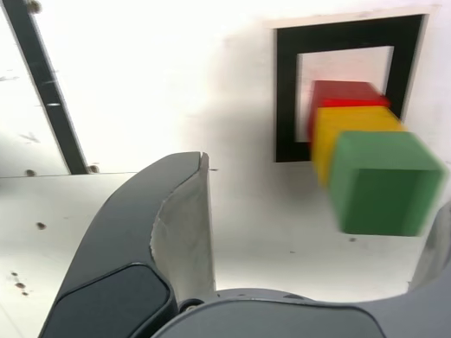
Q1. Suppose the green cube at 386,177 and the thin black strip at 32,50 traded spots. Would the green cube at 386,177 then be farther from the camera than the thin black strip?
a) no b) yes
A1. b

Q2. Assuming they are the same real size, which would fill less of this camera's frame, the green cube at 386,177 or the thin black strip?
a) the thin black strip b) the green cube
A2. a

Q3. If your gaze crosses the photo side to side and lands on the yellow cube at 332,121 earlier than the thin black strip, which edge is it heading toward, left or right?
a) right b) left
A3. b

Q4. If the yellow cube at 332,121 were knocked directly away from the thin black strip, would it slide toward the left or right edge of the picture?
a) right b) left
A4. a

